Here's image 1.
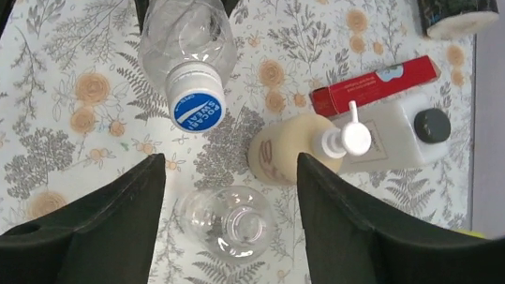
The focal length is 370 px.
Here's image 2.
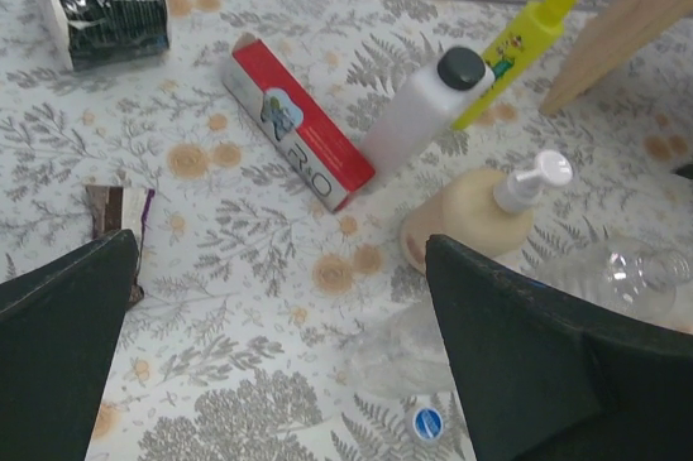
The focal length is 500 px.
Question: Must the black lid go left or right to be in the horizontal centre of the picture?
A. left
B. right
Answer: A

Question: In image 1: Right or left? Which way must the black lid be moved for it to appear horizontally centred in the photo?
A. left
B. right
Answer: A

